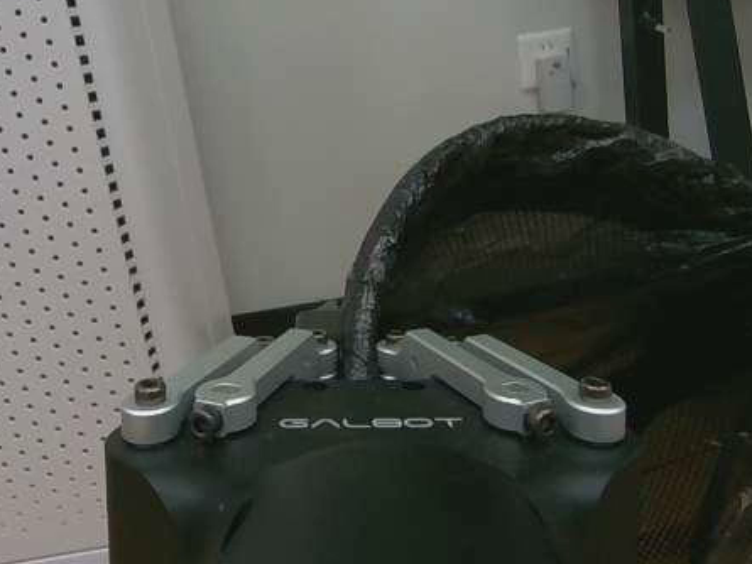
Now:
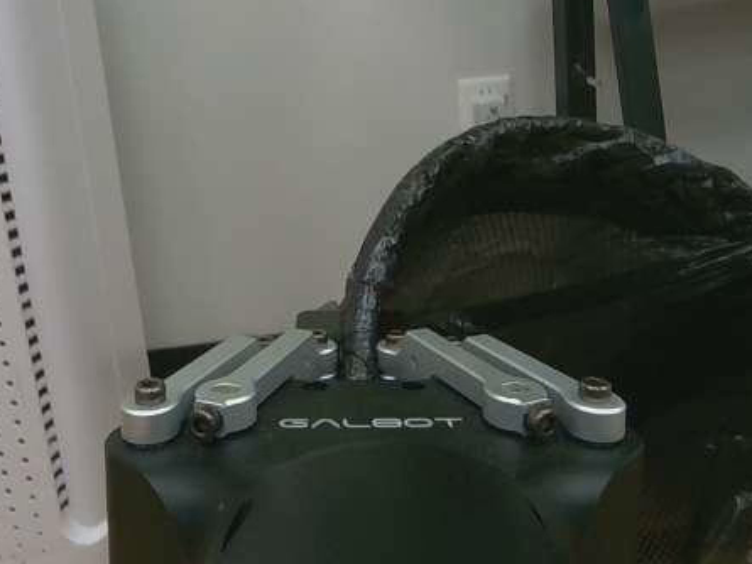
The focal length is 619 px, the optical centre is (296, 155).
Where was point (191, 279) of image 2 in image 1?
[262, 246]
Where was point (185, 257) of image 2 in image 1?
[254, 225]
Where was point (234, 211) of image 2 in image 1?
[299, 178]
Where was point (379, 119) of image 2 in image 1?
[439, 79]
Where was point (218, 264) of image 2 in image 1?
[287, 230]
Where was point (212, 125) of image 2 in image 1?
[274, 95]
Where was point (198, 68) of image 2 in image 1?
[258, 39]
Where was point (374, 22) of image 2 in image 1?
out of view
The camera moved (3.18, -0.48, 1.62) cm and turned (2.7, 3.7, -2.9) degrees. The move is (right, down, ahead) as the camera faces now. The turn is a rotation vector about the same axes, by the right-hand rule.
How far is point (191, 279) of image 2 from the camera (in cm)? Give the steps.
In image 1: (262, 246)
Lens distortion: small
With the camera's turn undone = (262, 246) rotated by (-2.7, -3.7, 2.9) degrees = (216, 274)
Parallax in x = 216 - 191 = 25 px
Pixels from centre = 216 - 296 = -80 px
Depth = (focal length * move right - pixels from centre * move ahead) / parallax = (619 * 3.18 - (-80) * 1.62) / 25 = (1968.42 - (-129.6)) / 25 = 2098.02 / 25 = 83.9 cm
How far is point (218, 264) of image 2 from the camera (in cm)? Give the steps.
In image 1: (287, 230)
Lens distortion: small
With the camera's turn undone = (287, 230) rotated by (-2.7, -3.7, 2.9) degrees = (242, 259)
Parallax in x = 242 - 218 = 24 px
Pixels from centre = 242 - 296 = -54 px
Depth = (focal length * move right - pixels from centre * move ahead) / parallax = (619 * 3.18 - (-54) * 1.62) / 24 = (1968.42 - (-87.48)) / 24 = 2055.9 / 24 = 85.7 cm
